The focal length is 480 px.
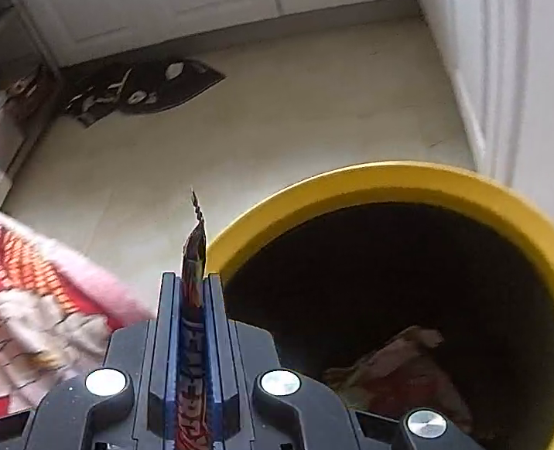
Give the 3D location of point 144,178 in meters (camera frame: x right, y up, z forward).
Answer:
(-0.344, 0.120, 1.200)

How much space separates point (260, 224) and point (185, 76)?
1.238m

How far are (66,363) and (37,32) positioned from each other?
1572 millimetres

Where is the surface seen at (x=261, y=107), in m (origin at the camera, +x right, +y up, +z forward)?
(-0.039, 0.319, 1.266)

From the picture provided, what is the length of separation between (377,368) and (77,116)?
1386 millimetres

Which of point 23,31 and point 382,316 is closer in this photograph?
point 382,316

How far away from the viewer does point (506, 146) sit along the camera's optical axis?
59.3 centimetres

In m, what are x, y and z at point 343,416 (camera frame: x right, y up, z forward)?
(0.012, -0.032, 0.075)

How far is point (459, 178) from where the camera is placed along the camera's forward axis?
30.5cm

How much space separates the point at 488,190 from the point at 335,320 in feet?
0.606

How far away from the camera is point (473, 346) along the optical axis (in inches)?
15.49

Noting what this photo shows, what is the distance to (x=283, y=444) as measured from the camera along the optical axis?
0.073 metres

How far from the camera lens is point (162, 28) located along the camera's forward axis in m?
1.425

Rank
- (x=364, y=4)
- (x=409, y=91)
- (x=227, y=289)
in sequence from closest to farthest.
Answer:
(x=227, y=289) < (x=409, y=91) < (x=364, y=4)

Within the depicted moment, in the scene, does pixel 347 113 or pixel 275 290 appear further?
pixel 347 113

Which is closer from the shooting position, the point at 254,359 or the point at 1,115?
the point at 254,359

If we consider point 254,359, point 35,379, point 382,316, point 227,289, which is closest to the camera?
point 254,359

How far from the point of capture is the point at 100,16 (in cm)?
138.5

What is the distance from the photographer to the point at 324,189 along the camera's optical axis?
0.331m

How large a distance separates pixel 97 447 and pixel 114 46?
5.374 ft

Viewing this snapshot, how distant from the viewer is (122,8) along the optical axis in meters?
1.360

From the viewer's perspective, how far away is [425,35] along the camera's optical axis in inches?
49.88

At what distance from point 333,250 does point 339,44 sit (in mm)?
1145
